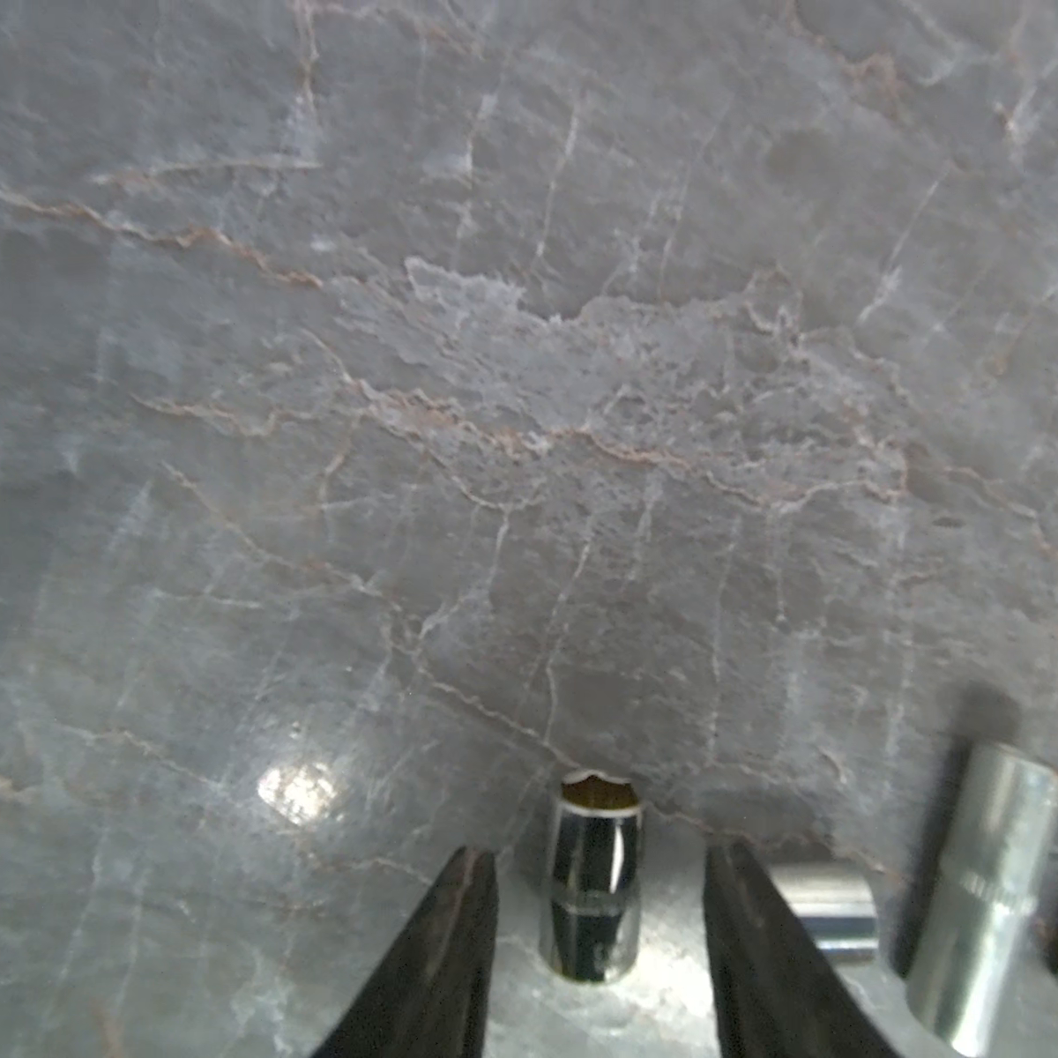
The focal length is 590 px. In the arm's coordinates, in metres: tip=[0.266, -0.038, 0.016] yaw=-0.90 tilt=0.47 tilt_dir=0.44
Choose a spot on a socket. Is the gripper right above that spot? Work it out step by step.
Socket: pixel (592, 892)
Going straight down, the gripper lands at: (598, 869)
Offset right in the picture ≈ -0.001 m
Offset up in the picture ≈ -0.002 m
Picture right, in the arm's axes = (cos(yaw), sin(yaw)) = (cos(-0.90), sin(-0.90)) = (0.622, -0.783)
Picture up, in the arm's axes = (-sin(yaw), cos(yaw)) = (0.783, 0.622)
Move = offset right × picture right + offset up × picture up = -0.001 × (0.622, -0.783) + (-0.002) × (0.783, 0.622) = (-0.002, 0.000) m
Target = tip + move = (0.266, -0.038) + (-0.002, 0.000) = (0.264, -0.038) m
Length of the move = √((-0.002)² + 0.000²) = 0.002 m
Lined up (within 0.02 m)? 0.002 < 0.02, so yes
